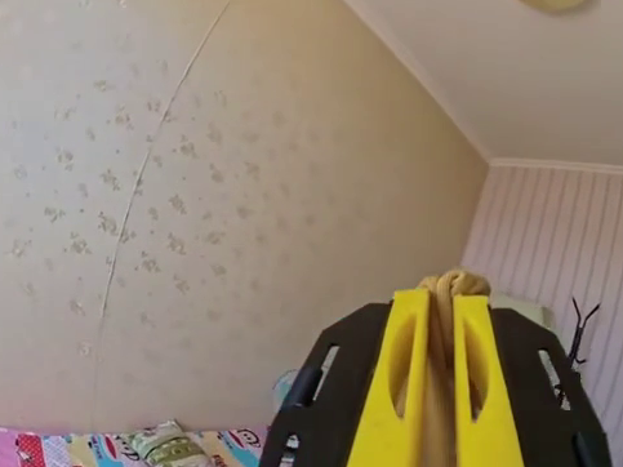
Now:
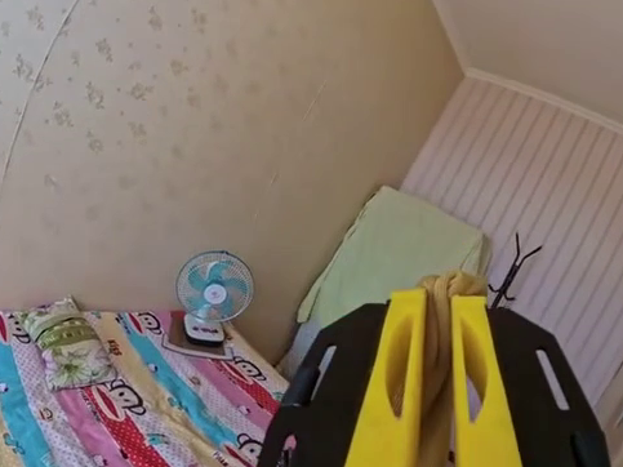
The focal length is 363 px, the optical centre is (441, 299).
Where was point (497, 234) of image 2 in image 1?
[555, 303]
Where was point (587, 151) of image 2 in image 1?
[615, 205]
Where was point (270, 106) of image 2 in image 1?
[329, 233]
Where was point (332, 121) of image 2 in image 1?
[383, 236]
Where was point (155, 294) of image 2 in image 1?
[252, 412]
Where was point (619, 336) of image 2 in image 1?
out of view
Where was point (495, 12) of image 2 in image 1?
[500, 104]
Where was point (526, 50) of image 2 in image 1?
[536, 130]
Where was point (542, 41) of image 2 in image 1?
[547, 119]
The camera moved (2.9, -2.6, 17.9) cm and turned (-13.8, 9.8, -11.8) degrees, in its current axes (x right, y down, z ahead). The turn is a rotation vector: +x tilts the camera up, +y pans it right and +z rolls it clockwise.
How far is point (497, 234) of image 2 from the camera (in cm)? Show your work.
Same point in image 1: (555, 303)
Lens distortion: small
Corrected for the turn = (555, 303) rotated by (13.8, -9.8, 11.8) degrees = (497, 233)
Disparity in y = 233 - 234 = -1 px, too small to triangulate
Depth by eye ~ 280.6 cm
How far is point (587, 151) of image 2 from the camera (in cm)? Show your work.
Same point in image 1: (615, 205)
Lens distortion: too large to triangulate
Depth by eye ~ 266.2 cm
